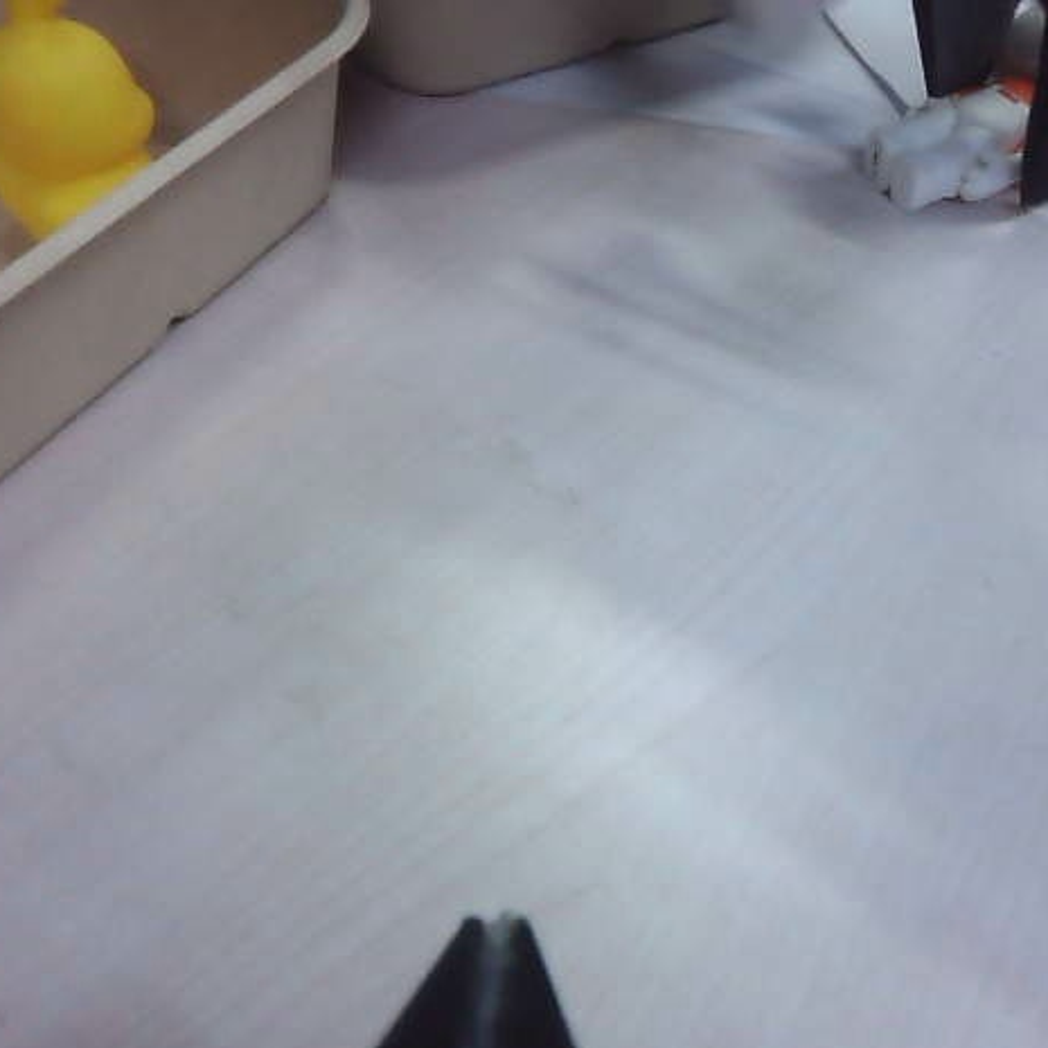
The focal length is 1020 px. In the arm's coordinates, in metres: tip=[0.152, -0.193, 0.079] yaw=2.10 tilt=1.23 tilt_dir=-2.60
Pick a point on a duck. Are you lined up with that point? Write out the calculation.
Duck: pixel (48, 100)
Spot straight below the gripper: below the picture
Error right in the picture ~ -0.116 m
Error up in the picture ~ 0.187 m
Picture right, in the arm's axes = (cos(yaw), sin(yaw)) = (cos(2.10), sin(2.10)) = (-0.505, 0.863)
Picture up, in the arm's axes = (-sin(yaw), cos(yaw)) = (-0.863, -0.505)
Move = error right * picture right + error up * picture up = -0.116 * (-0.505, 0.863) + 0.187 * (-0.863, -0.505) = (-0.103, -0.195) m
Goal = tip + move = (0.152, -0.193) + (-0.103, -0.195) = (0.049, -0.388) m
Length of the move = sqrt((-0.103)**2 + (-0.195)**2) = 0.221 m
Lined up (within 0.02 m)? 0.221 >= 0.02, so no
